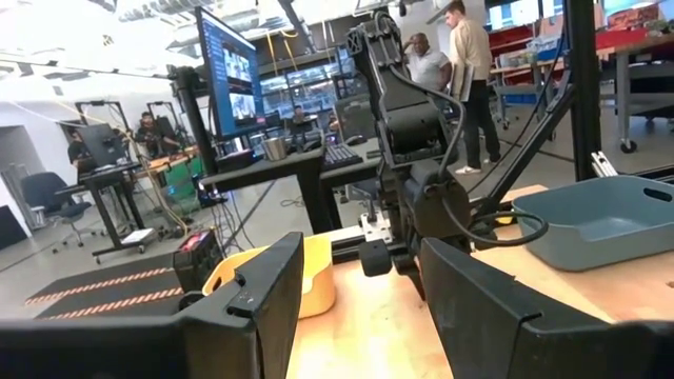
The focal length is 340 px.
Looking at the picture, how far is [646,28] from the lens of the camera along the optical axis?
2838 mm

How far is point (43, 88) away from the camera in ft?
15.079

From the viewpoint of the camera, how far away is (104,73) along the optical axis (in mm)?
4749

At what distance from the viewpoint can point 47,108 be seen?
4635mm

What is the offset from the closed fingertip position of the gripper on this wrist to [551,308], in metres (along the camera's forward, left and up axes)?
(-0.047, -0.029, -0.003)

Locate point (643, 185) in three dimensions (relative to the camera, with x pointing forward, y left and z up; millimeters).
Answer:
(537, -484, 11)

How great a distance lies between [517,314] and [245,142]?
1365mm

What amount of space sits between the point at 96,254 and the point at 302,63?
11.763ft

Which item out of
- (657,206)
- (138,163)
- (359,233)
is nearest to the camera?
(657,206)

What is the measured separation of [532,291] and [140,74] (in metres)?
5.961

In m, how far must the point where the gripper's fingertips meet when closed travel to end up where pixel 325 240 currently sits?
0.511

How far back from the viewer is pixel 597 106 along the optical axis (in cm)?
60.6

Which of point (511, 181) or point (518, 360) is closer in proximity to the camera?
point (518, 360)

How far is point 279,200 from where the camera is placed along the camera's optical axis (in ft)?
14.204

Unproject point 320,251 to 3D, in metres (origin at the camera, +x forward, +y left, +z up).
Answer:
(0.619, 0.035, -0.106)

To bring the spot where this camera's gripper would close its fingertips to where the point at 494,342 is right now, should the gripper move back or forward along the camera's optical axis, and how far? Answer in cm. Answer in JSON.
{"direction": "back", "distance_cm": 4.3}

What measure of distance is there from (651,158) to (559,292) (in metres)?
3.135

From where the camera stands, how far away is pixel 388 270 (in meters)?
0.461

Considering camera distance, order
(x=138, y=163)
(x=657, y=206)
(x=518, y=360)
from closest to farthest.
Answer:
1. (x=518, y=360)
2. (x=657, y=206)
3. (x=138, y=163)

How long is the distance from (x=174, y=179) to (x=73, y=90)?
1.935m

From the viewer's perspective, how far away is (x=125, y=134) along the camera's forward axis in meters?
4.181

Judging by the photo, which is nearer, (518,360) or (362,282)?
(518,360)

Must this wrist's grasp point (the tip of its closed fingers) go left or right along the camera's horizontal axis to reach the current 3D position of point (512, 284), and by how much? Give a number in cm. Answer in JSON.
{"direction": "right", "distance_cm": 2.7}

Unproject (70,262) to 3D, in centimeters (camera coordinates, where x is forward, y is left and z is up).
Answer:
(414.7, 331.7, -86.0)

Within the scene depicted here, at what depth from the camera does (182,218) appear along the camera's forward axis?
4510 millimetres

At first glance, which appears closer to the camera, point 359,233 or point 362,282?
point 362,282

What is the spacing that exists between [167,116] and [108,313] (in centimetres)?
304.9
